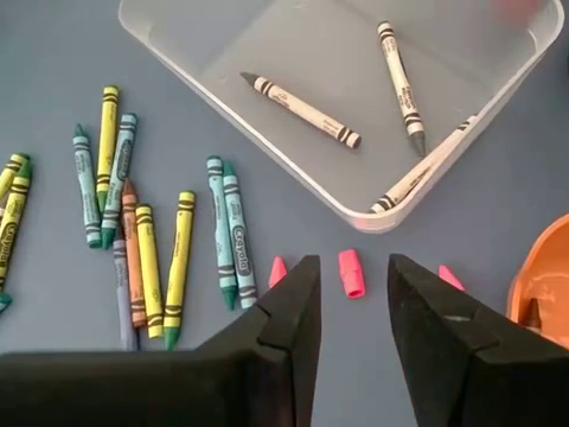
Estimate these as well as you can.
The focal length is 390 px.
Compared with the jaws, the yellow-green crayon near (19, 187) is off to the left.
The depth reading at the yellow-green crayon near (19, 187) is 0.255 meters.
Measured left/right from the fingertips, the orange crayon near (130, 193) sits 0.127 meters to the left.
